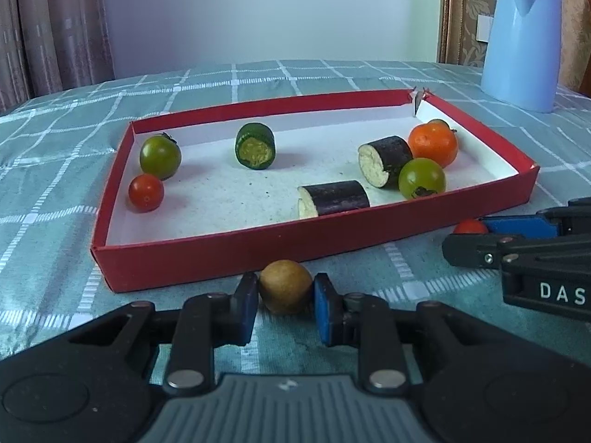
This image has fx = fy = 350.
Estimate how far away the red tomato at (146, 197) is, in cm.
24.2
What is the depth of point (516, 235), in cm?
14.0
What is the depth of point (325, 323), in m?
0.10
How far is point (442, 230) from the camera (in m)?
0.21
